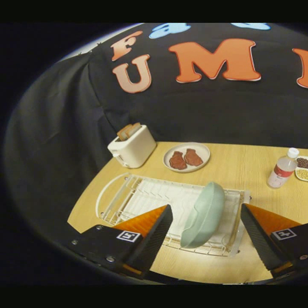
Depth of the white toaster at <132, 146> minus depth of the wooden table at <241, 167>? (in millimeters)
152

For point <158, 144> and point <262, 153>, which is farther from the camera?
point <158, 144>

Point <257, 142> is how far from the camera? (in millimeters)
492

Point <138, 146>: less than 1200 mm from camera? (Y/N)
Y

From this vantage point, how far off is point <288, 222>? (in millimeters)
57

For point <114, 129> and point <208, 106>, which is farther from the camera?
point <114, 129>

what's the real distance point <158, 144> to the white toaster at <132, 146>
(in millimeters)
192

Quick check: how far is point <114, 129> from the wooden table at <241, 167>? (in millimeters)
840

